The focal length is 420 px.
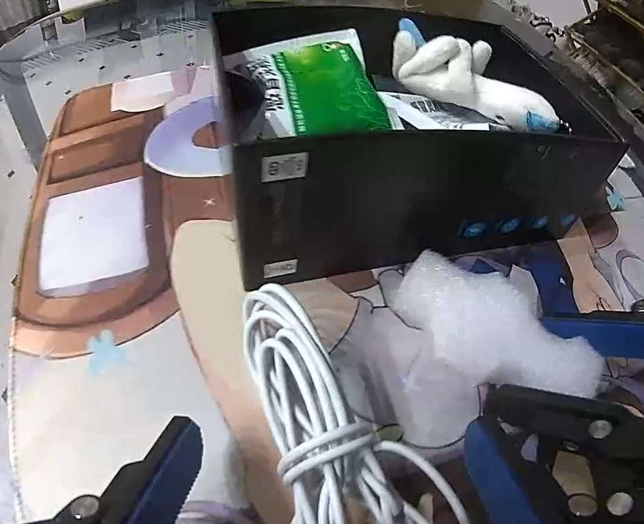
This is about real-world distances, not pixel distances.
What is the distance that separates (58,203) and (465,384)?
0.694 feet

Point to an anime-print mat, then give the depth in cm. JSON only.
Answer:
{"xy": [93, 238], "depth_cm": 17.3}

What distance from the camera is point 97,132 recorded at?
21.9 centimetres

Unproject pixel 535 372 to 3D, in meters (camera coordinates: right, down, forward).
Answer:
(0.080, 0.040, 0.137)

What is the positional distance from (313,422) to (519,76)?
0.698ft

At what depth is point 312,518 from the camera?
3.91 inches

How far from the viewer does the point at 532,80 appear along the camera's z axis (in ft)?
0.639

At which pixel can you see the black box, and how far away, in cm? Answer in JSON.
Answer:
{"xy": [404, 205], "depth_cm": 14.6}

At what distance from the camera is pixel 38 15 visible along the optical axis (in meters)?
1.125

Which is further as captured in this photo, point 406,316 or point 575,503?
point 406,316

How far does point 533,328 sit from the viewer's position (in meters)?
0.143

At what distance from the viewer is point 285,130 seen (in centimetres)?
15.3

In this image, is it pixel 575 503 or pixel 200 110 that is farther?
pixel 200 110

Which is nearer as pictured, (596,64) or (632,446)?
(632,446)

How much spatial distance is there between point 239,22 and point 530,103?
0.468 feet

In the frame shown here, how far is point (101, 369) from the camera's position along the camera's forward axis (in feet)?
0.452

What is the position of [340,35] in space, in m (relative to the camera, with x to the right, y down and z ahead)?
(0.008, -0.114, 0.186)

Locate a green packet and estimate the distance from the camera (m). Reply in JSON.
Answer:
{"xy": [329, 89], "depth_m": 0.163}

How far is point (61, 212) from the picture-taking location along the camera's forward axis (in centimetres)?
18.1

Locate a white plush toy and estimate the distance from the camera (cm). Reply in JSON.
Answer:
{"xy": [465, 76], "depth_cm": 18.0}

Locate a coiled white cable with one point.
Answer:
(337,449)

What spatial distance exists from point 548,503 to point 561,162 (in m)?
0.132
